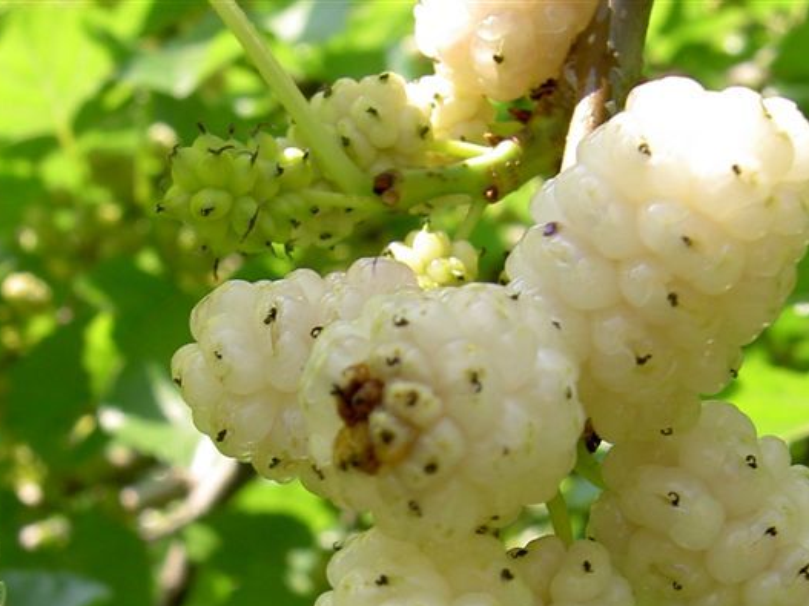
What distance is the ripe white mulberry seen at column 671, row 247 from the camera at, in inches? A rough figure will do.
6 inches
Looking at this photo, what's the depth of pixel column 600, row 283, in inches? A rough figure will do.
6 inches
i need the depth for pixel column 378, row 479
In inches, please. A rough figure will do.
6 inches
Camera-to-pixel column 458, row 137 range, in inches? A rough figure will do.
7 inches
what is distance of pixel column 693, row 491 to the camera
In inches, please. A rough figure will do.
6 inches
